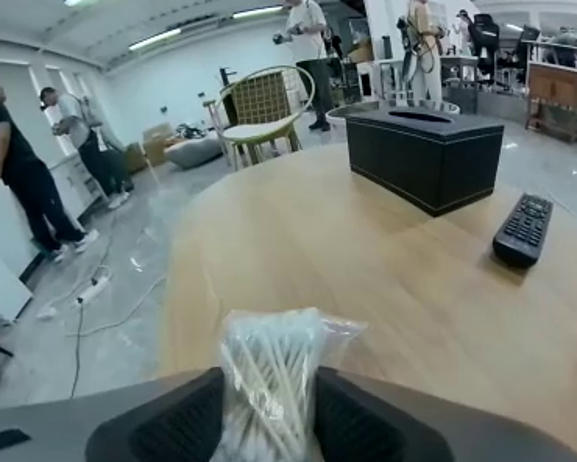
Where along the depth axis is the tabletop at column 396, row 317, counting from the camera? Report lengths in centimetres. ~18.1 centimeters.
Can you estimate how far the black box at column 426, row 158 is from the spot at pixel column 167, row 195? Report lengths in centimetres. ~233.1 centimeters.
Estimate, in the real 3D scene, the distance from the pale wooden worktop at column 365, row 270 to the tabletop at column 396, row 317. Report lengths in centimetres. ~6.0 centimeters.
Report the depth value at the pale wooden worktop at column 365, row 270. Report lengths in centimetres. ~23.1 centimeters.
